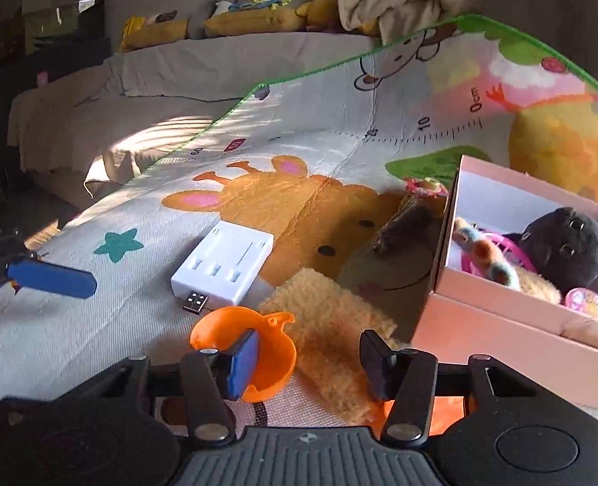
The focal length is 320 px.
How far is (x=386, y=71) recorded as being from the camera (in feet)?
1.938

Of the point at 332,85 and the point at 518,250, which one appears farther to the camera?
the point at 332,85

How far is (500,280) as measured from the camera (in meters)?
0.138

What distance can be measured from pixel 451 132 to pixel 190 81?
50.10 inches

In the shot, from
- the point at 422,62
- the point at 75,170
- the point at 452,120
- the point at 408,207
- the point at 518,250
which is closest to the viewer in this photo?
the point at 518,250

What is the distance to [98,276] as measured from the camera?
0.222 meters

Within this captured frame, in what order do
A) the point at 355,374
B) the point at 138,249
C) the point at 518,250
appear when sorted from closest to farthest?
the point at 355,374 < the point at 518,250 < the point at 138,249

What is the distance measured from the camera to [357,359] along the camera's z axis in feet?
0.525

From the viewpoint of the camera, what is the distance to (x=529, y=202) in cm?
26.4

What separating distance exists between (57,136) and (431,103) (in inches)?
56.61

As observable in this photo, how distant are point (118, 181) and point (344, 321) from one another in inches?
36.92

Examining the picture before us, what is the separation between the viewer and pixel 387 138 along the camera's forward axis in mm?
524

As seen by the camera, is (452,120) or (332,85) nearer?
(452,120)

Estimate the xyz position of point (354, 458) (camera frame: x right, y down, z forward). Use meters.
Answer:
(0.010, 0.038, 0.048)

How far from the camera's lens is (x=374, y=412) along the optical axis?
0.456 ft

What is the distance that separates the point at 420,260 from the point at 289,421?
16.9cm

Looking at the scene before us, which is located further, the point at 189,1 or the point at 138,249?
the point at 189,1

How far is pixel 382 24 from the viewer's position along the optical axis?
0.850 m

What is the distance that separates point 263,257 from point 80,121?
4.490 ft

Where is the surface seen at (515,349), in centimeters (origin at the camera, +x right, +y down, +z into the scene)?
(11.7, 5.7, 14.2)

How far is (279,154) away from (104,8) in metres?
2.448

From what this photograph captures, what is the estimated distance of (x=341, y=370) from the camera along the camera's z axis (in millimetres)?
156

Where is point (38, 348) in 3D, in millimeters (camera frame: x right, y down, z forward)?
(-178, 69, 161)
